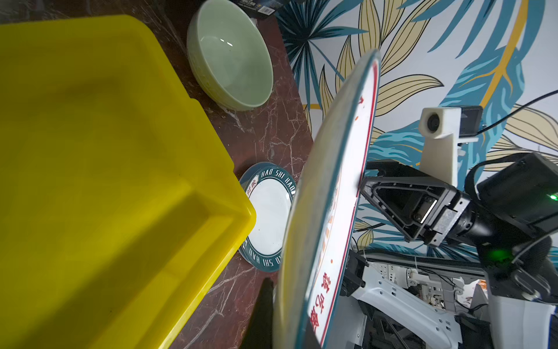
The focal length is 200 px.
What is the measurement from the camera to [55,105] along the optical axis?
0.647ft

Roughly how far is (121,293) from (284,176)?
12.88 inches

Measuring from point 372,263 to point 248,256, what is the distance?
0.623m

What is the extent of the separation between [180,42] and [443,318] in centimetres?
66.9

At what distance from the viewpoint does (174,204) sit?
10.97 inches

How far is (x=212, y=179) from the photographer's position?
0.821 feet

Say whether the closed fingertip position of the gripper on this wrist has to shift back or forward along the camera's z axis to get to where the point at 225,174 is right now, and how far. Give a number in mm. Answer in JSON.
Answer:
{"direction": "forward", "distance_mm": 147}

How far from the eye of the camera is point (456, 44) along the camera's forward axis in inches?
16.24

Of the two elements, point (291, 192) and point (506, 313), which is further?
point (291, 192)

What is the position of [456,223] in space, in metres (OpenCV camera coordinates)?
(0.213, 0.056, 0.234)

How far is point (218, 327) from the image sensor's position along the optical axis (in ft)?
1.059

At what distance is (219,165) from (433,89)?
0.526 m

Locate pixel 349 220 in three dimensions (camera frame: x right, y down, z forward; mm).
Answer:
(60, 37, 166)

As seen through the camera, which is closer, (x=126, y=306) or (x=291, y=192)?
(x=126, y=306)

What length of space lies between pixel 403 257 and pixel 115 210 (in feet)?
2.744

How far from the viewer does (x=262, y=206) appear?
41.2 cm

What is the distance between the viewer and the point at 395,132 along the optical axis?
21.67 inches

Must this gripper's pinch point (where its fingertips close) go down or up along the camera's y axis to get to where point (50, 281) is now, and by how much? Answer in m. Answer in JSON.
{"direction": "down", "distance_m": 0.044}

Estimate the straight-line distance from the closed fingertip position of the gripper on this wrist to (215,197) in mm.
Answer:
199

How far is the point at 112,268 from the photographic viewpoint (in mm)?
220

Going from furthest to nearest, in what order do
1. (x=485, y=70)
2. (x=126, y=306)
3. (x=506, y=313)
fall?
1. (x=485, y=70)
2. (x=506, y=313)
3. (x=126, y=306)

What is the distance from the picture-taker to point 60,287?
0.621ft

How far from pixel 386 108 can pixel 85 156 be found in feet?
2.025

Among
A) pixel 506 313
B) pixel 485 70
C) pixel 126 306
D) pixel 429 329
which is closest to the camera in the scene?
pixel 126 306

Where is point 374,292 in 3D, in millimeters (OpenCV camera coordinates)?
(194, 225, 399)

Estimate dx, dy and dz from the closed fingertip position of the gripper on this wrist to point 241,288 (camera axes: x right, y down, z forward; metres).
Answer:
(-0.070, 0.150, 0.272)
